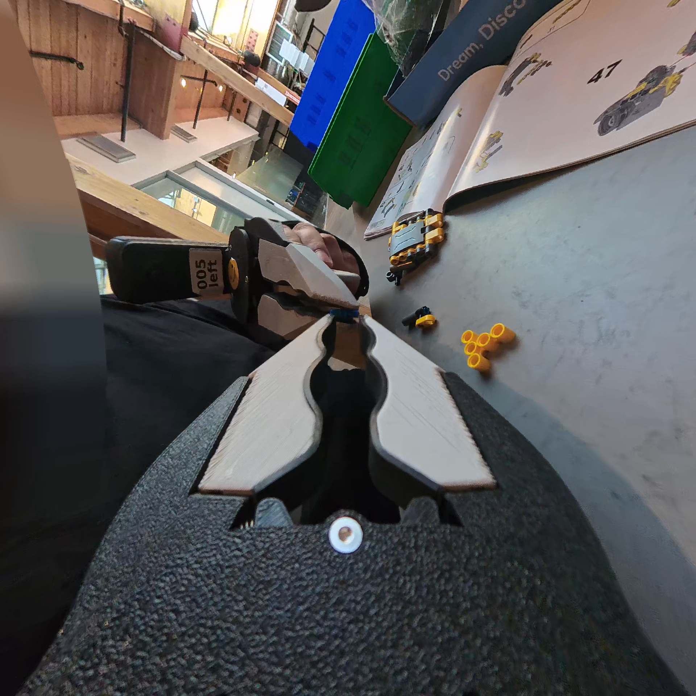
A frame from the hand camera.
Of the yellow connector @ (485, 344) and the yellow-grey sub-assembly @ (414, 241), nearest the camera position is the yellow connector.
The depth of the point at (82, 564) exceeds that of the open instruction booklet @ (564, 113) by 3cm.
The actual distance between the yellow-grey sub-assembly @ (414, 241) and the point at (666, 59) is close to 15cm.
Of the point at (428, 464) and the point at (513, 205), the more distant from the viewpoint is the point at (513, 205).
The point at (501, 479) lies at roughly 7cm from the camera.
